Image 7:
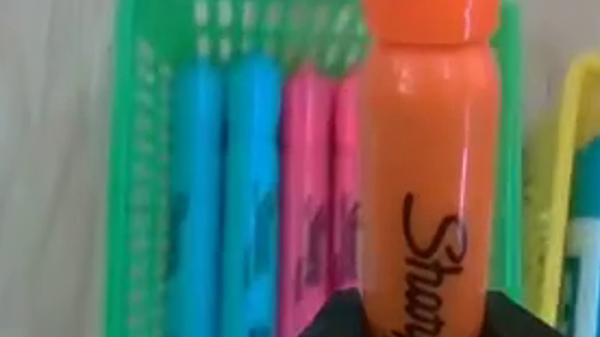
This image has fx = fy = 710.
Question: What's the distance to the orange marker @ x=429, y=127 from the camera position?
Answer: Approx. 81 mm

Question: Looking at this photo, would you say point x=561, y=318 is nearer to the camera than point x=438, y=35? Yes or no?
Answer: No

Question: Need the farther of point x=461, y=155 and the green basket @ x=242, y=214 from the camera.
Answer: The green basket @ x=242, y=214

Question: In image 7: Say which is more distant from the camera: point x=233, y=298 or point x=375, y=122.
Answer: Point x=233, y=298

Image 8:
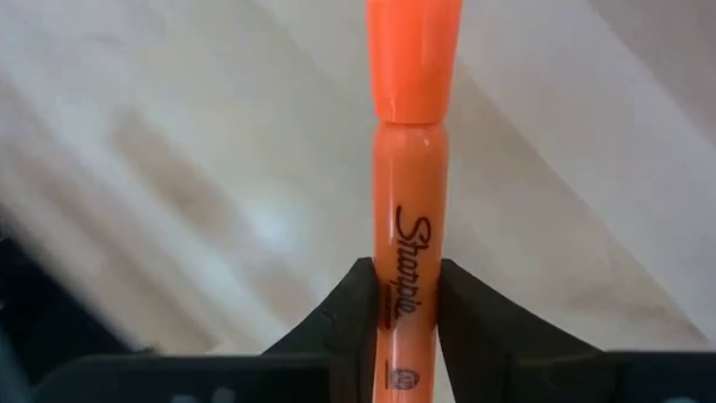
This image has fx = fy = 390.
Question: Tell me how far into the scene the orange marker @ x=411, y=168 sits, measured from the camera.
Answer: Approx. 79 mm

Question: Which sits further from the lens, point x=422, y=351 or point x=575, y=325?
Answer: Point x=575, y=325

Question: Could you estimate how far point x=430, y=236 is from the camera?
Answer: Approx. 84 mm

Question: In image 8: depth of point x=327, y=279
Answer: Approx. 210 mm

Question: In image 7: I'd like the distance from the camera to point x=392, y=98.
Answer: Approx. 82 mm

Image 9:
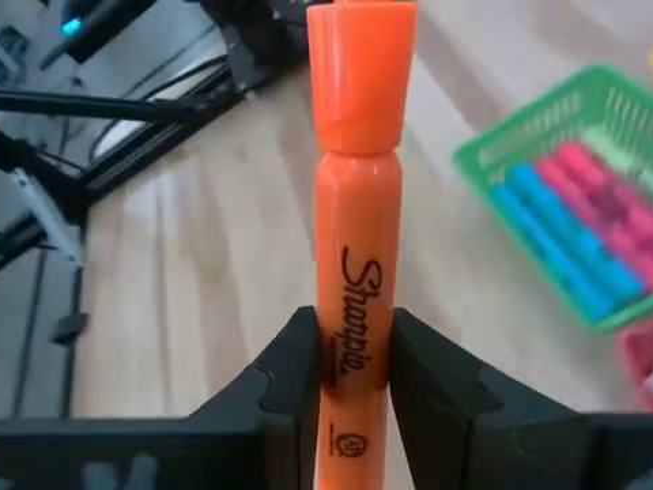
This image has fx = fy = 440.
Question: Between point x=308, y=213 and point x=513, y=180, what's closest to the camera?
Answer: Point x=513, y=180

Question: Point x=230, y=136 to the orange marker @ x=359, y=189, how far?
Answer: Approx. 514 mm

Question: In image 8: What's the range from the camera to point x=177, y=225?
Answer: Approx. 236 mm

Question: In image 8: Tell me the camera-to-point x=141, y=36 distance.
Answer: Approx. 193 mm

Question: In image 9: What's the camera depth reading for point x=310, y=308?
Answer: Approx. 105 mm

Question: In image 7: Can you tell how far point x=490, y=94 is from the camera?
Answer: Approx. 81 mm

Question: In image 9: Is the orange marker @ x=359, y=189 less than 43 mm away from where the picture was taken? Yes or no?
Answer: No

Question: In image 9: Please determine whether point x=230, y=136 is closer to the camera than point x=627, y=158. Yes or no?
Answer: No

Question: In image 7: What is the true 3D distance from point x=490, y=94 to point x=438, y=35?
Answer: Approx. 9 mm

